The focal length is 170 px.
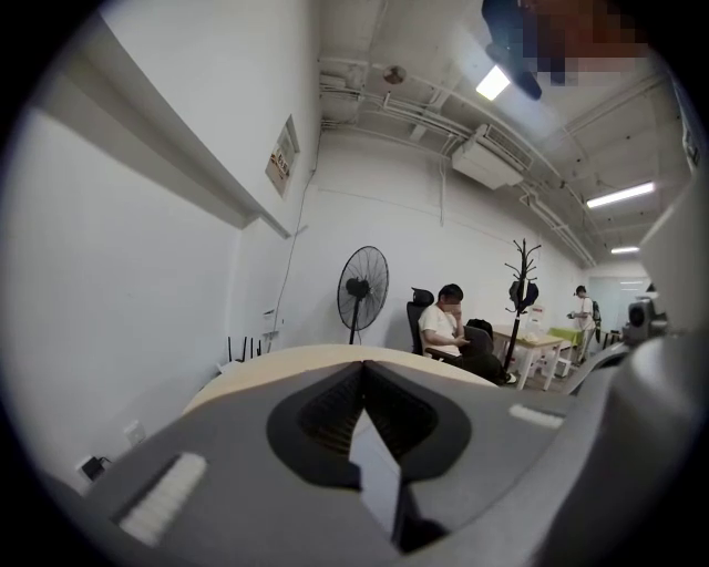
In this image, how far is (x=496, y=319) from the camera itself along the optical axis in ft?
6.81

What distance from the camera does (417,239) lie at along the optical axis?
194.3 cm

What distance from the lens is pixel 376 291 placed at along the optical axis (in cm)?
165.2

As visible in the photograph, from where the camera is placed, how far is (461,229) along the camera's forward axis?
6.697ft

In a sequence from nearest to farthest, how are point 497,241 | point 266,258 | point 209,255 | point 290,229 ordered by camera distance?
point 209,255 → point 266,258 → point 290,229 → point 497,241

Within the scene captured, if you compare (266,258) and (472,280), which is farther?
(472,280)

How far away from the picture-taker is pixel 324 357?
0.65m

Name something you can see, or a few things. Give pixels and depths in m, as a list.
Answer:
- person [448,327]: 1.354 m
- standing fan [361,291]: 1.469 m

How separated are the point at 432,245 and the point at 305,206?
5.238ft

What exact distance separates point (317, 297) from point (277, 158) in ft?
4.39

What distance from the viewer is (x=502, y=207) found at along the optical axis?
7.199 ft

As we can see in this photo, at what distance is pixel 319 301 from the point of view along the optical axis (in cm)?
177.0

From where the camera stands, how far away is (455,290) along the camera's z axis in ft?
4.50

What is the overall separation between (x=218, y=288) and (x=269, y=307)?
2.048 ft

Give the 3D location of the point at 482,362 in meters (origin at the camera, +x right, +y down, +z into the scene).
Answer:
(0.802, 0.532, 0.859)

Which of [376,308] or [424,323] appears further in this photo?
[376,308]

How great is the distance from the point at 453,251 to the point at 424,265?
0.49 metres

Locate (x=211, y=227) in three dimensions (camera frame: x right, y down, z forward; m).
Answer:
(-0.765, -0.276, 0.676)
